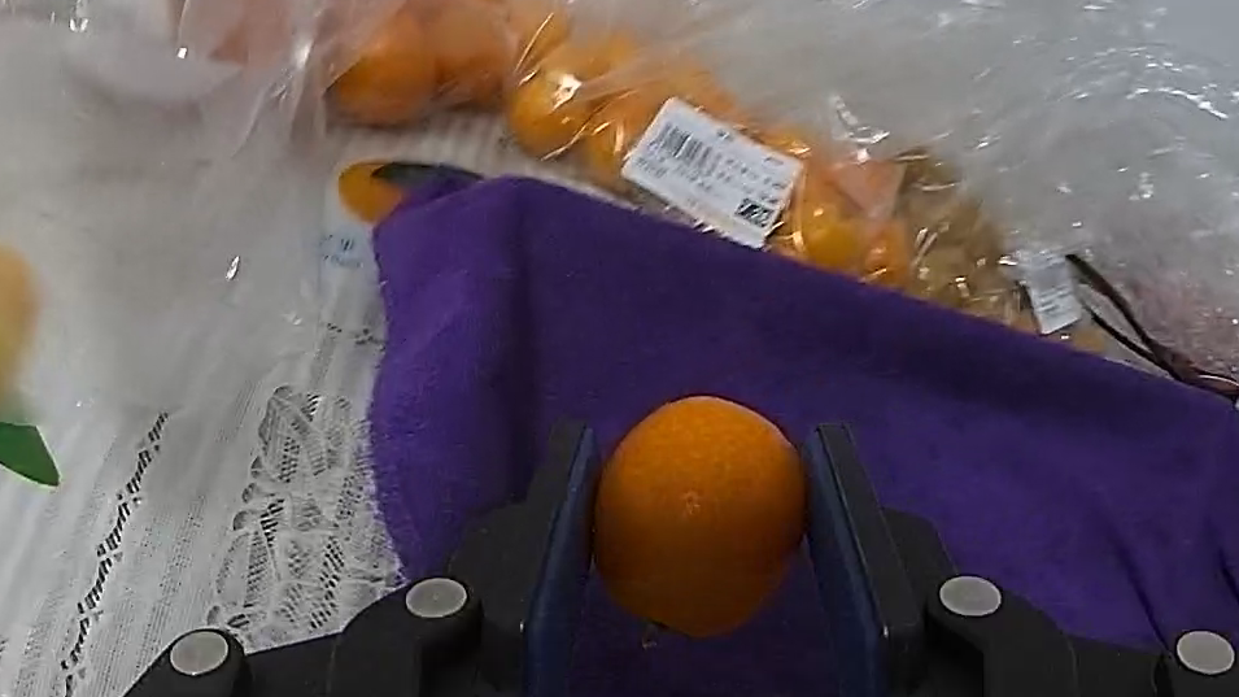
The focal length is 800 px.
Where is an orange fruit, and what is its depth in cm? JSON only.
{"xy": [701, 492], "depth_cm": 10.4}
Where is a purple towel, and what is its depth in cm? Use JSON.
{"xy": [1118, 499], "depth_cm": 25.9}
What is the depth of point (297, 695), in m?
0.065
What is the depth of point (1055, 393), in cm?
27.0
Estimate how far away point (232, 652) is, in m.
0.066
